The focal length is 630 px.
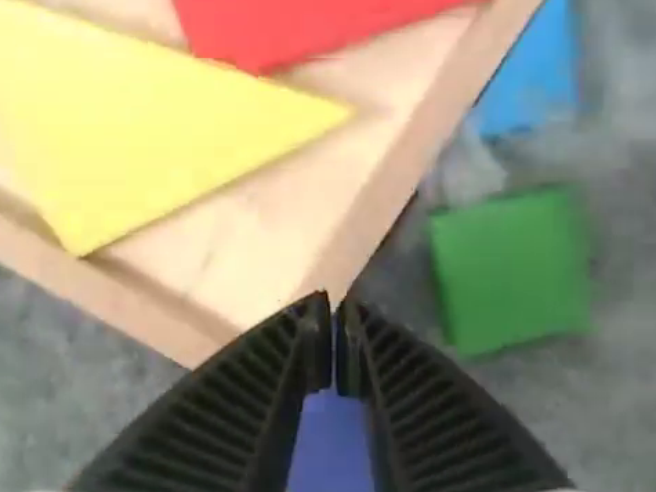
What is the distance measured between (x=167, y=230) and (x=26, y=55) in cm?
4.7

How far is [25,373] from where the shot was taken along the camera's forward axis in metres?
0.15

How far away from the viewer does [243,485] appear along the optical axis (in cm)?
8.3

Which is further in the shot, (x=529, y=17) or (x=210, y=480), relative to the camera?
(x=529, y=17)

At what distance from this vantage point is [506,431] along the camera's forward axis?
0.09 meters

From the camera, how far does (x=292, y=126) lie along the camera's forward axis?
0.455 ft

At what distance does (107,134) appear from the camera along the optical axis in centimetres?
13.8

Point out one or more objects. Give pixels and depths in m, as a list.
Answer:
- yellow triangle [107,116]: 0.137 m
- tray [441,137]: 0.143 m
- green square [508,268]: 0.151 m

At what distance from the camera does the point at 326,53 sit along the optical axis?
0.14 metres

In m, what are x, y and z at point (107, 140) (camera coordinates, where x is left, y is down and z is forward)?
(0.048, -0.023, 0.139)

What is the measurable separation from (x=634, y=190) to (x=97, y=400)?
0.465ft

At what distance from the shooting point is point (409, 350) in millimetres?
109

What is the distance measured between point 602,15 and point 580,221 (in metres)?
0.05

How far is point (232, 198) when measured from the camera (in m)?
0.15

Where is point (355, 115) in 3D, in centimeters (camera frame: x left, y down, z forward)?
(-0.7, -3.1, 14.7)

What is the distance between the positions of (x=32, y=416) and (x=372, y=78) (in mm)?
113

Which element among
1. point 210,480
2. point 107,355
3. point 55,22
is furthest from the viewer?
point 107,355

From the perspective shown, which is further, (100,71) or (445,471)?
(100,71)
